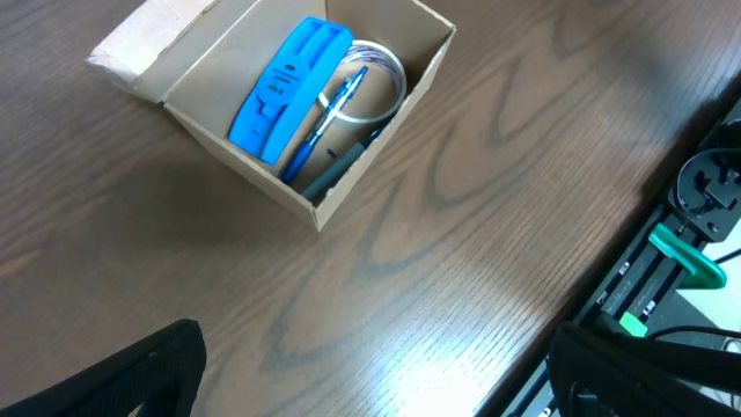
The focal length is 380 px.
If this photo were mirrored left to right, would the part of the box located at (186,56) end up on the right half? yes
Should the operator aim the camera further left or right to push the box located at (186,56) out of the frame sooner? right
